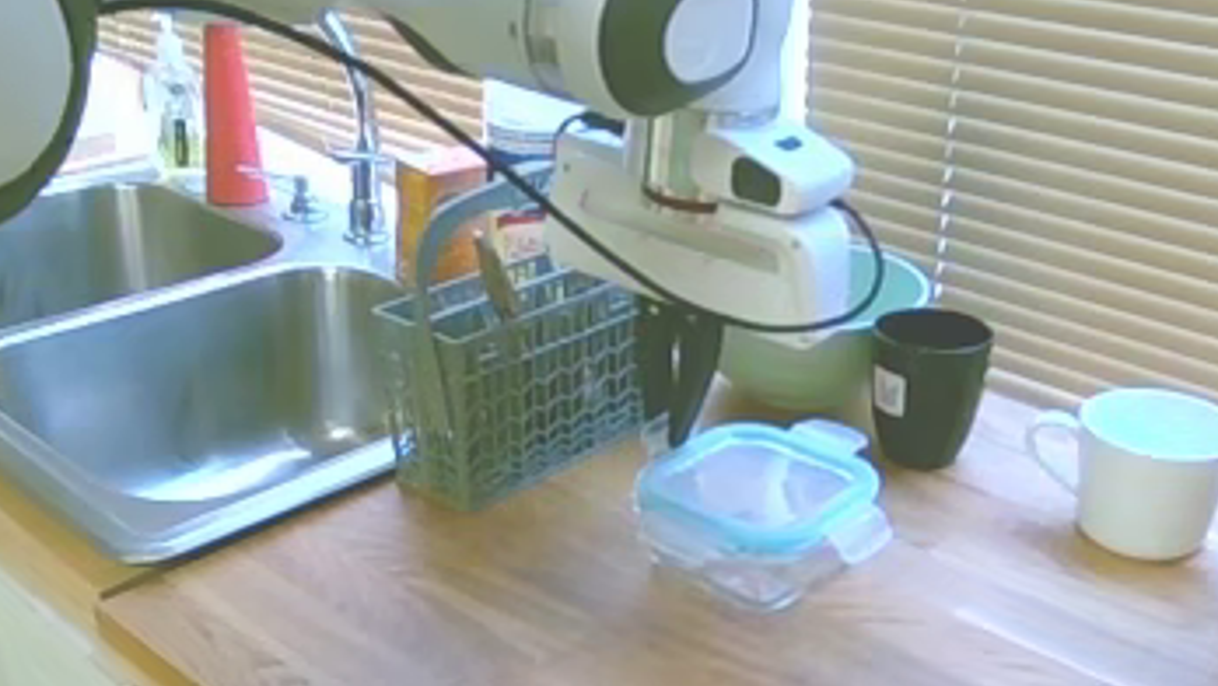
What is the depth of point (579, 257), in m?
0.845
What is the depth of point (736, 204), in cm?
74.6
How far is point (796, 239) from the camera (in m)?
0.733
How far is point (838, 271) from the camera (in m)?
0.758
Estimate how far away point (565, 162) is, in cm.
82.4
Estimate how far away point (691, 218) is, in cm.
78.3
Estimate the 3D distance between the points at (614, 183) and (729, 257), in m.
0.089
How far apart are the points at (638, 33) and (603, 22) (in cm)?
1.7
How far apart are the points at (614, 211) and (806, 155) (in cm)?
13.2
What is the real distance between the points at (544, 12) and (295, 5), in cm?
18.6
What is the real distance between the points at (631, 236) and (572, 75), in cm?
16.9
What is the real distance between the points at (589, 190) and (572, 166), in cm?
1.8
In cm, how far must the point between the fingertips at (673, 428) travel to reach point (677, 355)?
5.8
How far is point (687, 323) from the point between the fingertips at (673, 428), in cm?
8.1
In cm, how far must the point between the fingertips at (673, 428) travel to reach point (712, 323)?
8.9
